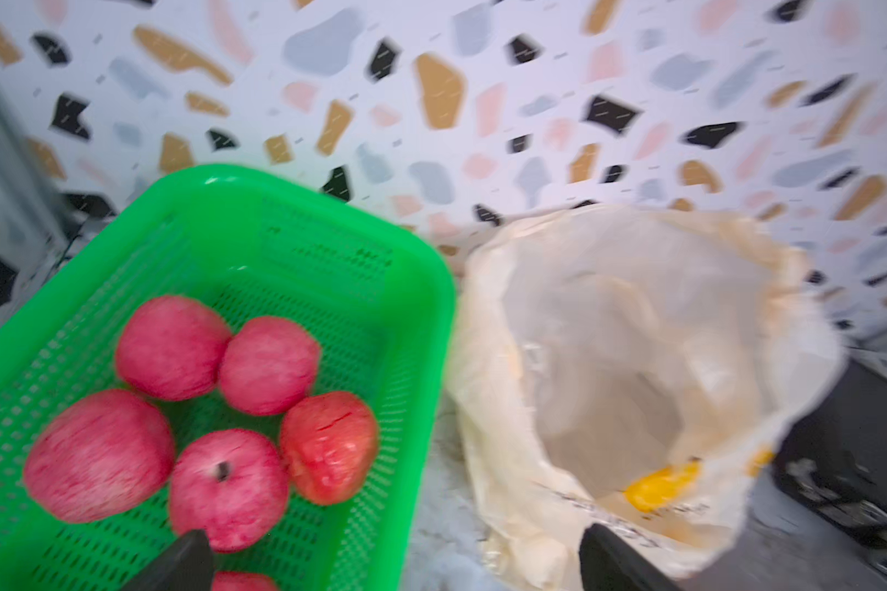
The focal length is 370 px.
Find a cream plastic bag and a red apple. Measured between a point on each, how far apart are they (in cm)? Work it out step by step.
Cream plastic bag: pixel (689, 367), depth ≈ 30.2 cm
Red apple: pixel (228, 495), depth ≈ 22.6 cm
Gap in the image plane ≈ 35.0 cm
Depth gap = 30.2 - 22.6 = 7.6 cm
Straight-line distance = √(gap in the image plane² + depth gap²) = √(35.0² + 7.6²) = 35.8 cm
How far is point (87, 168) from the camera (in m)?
0.347
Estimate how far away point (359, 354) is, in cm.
36.9
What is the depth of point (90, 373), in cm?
27.1
